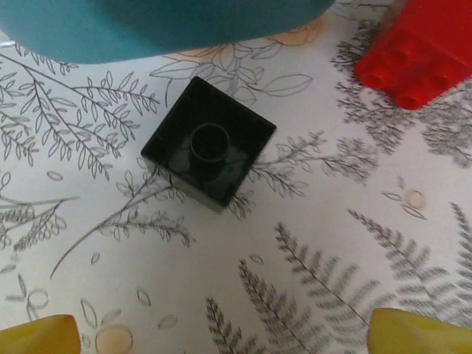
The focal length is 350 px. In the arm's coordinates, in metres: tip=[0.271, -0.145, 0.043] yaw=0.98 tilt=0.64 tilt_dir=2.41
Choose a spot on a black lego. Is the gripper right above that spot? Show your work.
Black lego: pixel (209, 154)
Where the gripper would land: (213, 314)
Error right in the image: about -0.003 m
Error up in the image: about 0.052 m
Image right, in the arm's axes = (cos(yaw), sin(yaw)) = (cos(0.98), sin(0.98)) = (0.557, 0.830)
Image up, in the arm's axes = (-sin(yaw), cos(yaw)) = (-0.830, 0.557)
Move = error right * image right + error up * image up = -0.003 * (0.557, 0.830) + 0.052 * (-0.830, 0.557) = (-0.045, 0.026) m
New position = tip + move = (0.271, -0.145) + (-0.045, 0.026) = (0.226, -0.119) m
Length of the move = sqrt((-0.045)^2 + 0.026^2) = 0.052 m
Lined up (within 0.02 m)? 0.052 >= 0.02, so no
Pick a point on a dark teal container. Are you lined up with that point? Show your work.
Dark teal container: pixel (151, 23)
Where the gripper would land: (213, 314)
Error right in the image: about -0.020 m
Error up in the image: about 0.090 m
Image right, in the arm's axes = (cos(yaw), sin(yaw)) = (cos(0.98), sin(0.98)) = (0.557, 0.830)
Image up, in the arm's axes = (-sin(yaw), cos(yaw)) = (-0.830, 0.557)
Move = error right * image right + error up * image up = -0.020 * (0.557, 0.830) + 0.090 * (-0.830, 0.557) = (-0.086, 0.034) m
New position = tip + move = (0.271, -0.145) + (-0.086, 0.034) = (0.185, -0.111) m
Length of the move = sqrt((-0.086)^2 + 0.034^2) = 0.092 m
Lined up (within 0.02 m)? 0.092 >= 0.02, so no
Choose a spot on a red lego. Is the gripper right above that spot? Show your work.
Red lego: pixel (429, 49)
Where the gripper would land: (213, 314)
Error right in the image: about 0.070 m
Error up in the image: about 0.086 m
Image right, in the arm's axes = (cos(yaw), sin(yaw)) = (cos(0.98), sin(0.98)) = (0.557, 0.830)
Image up, in the arm's axes = (-sin(yaw), cos(yaw)) = (-0.830, 0.557)
Move = error right * image right + error up * image up = 0.070 * (0.557, 0.830) + 0.086 * (-0.830, 0.557) = (-0.032, 0.106) m
New position = tip + move = (0.271, -0.145) + (-0.032, 0.106) = (0.239, -0.039) m
Length of the move = sqrt((-0.032)^2 + 0.106^2) = 0.111 m
Lined up (within 0.02 m)? 0.111 >= 0.02, so no
